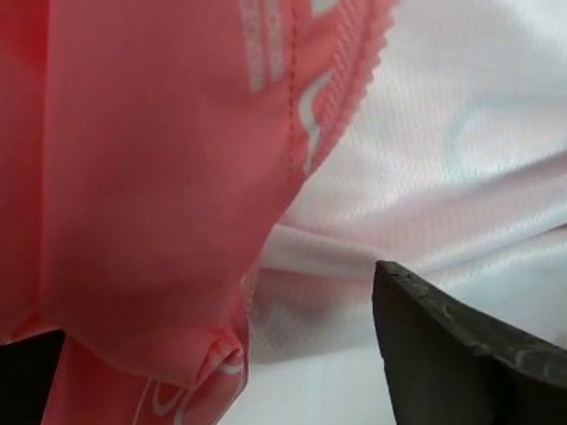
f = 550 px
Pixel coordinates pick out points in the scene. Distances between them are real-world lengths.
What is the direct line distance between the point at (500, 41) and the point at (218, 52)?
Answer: about 9.6 centimetres
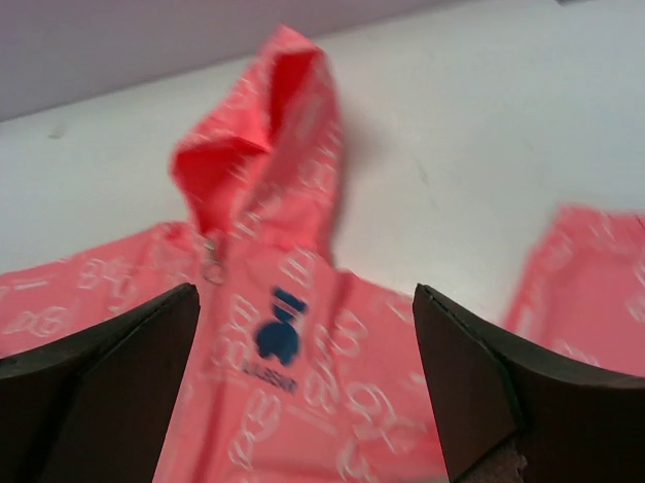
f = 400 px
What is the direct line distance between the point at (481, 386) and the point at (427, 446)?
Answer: about 25.9 centimetres
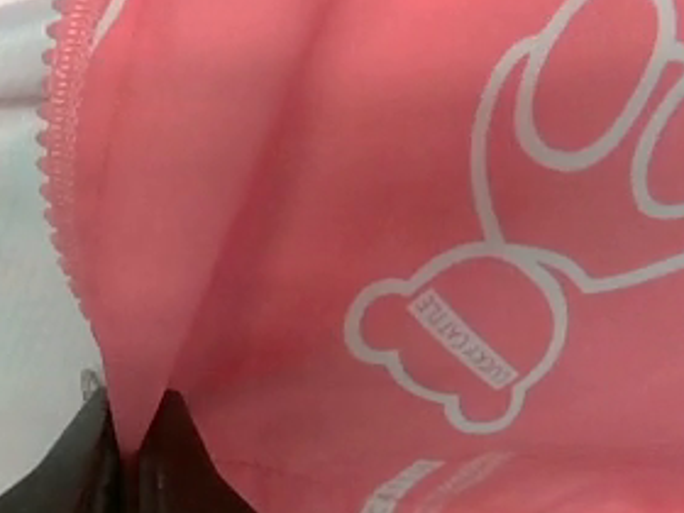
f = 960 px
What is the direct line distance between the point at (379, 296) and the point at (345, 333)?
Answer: about 0.9 centimetres
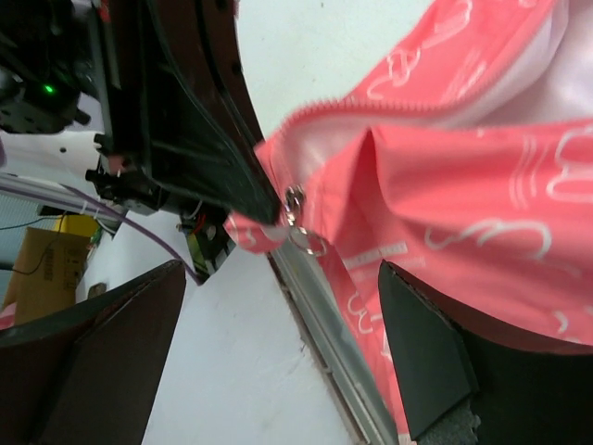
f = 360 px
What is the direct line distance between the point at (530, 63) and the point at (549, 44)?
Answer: about 1.9 centimetres
